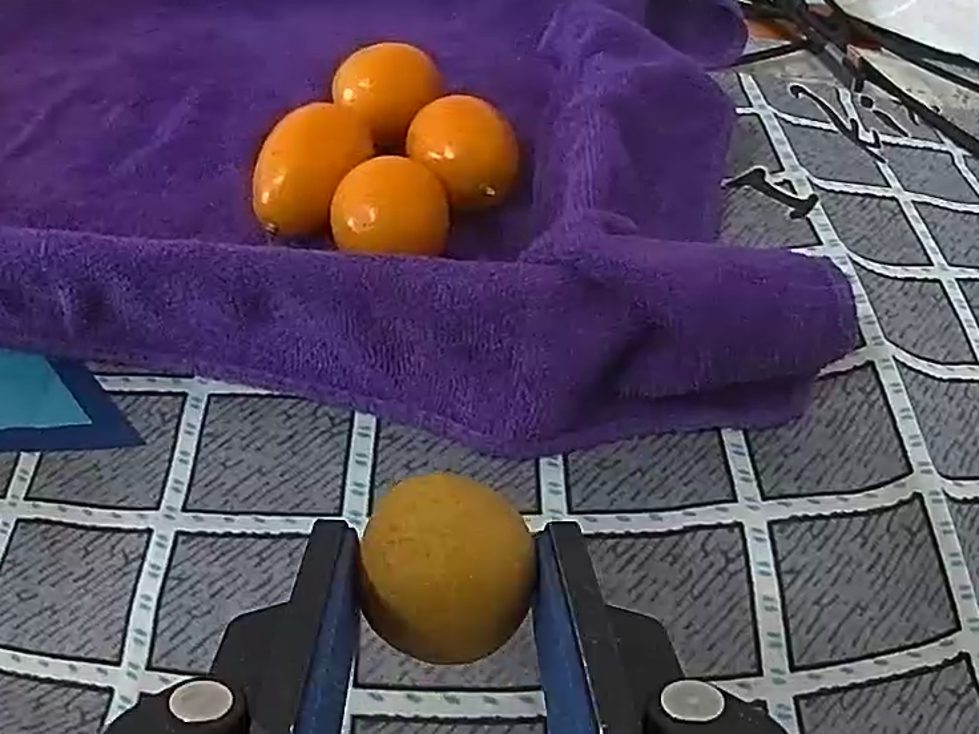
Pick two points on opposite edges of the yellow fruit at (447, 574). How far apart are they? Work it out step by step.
Actual size ≈ 2.8 cm
Endpoints: (447, 472), (447, 665)
Size in pixels = 665 - 472 = 193 px
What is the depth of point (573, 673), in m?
0.08
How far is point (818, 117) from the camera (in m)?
0.27
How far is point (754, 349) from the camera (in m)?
0.16
